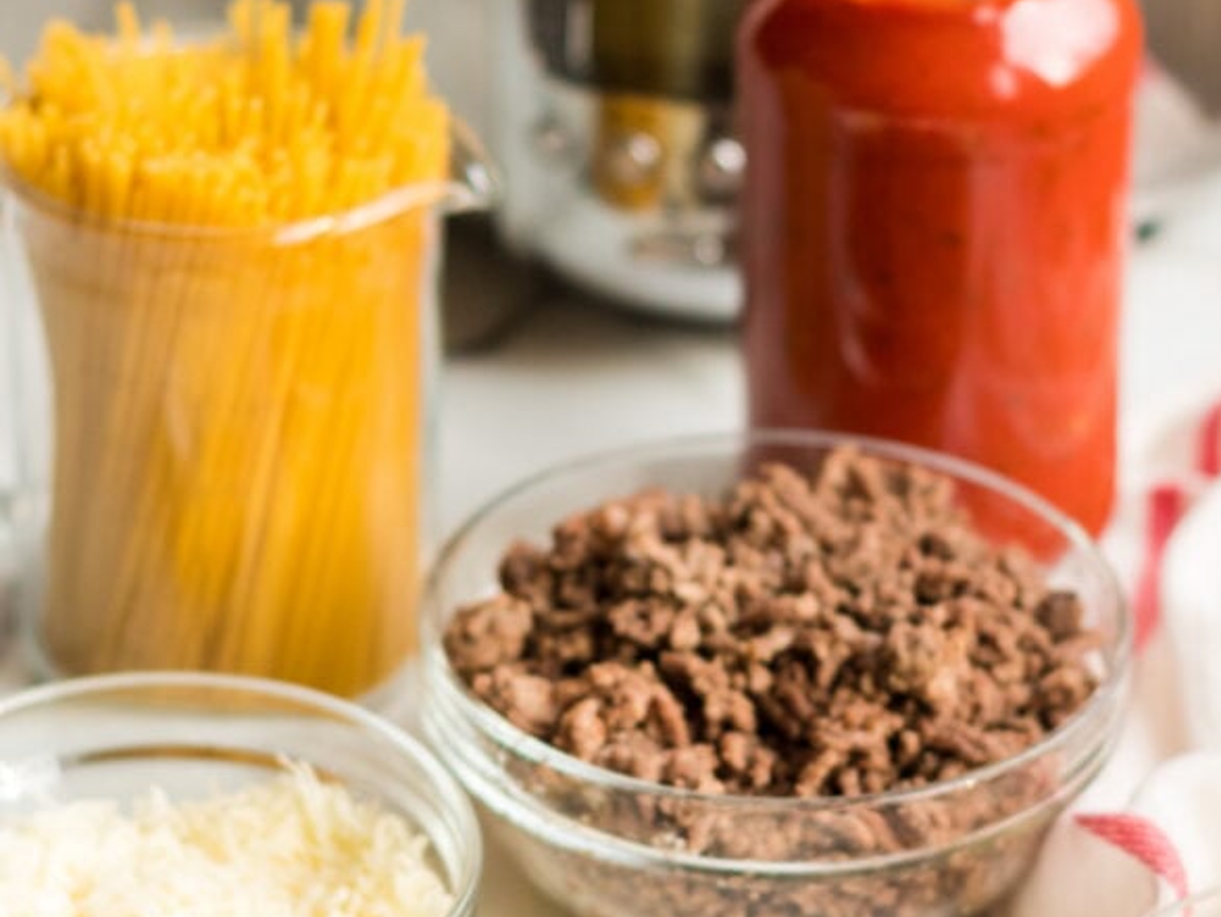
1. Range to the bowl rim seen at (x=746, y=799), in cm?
The bowl rim seen at (x=746, y=799) sits about 84.2 cm away.
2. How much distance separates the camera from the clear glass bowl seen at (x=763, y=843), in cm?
84.4 cm or so.
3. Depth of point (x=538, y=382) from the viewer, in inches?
Approximately 44.1 in.
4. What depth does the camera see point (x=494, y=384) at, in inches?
The depth is 44.0 in.
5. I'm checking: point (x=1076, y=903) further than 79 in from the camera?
no
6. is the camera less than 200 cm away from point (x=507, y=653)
yes
